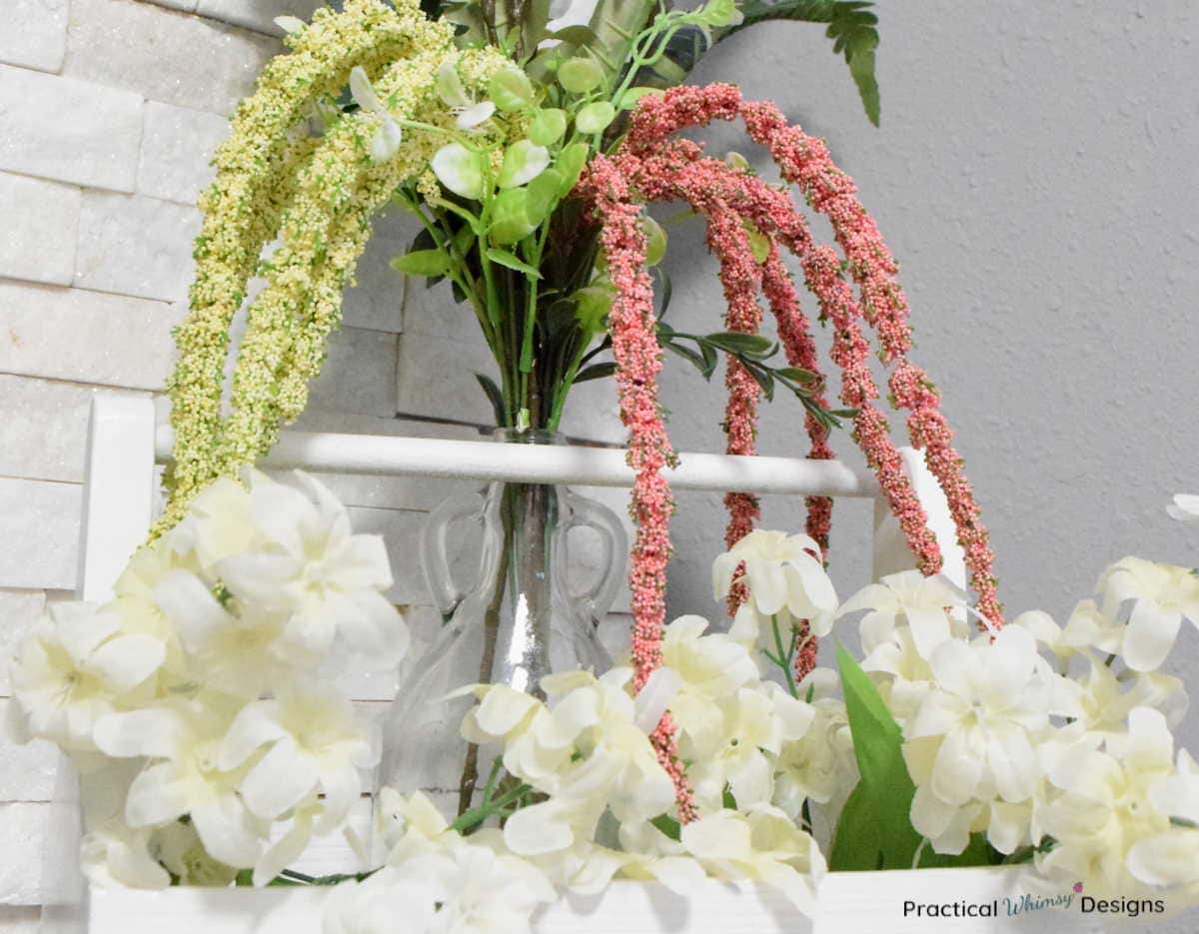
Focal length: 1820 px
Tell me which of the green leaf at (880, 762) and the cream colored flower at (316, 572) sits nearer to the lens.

the cream colored flower

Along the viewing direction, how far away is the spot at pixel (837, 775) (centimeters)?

77.0 cm

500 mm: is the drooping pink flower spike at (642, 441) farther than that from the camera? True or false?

true

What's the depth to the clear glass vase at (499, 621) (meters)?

0.883 m

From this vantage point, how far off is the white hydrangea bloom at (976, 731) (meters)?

0.674 m

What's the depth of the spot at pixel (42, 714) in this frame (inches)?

24.5 in

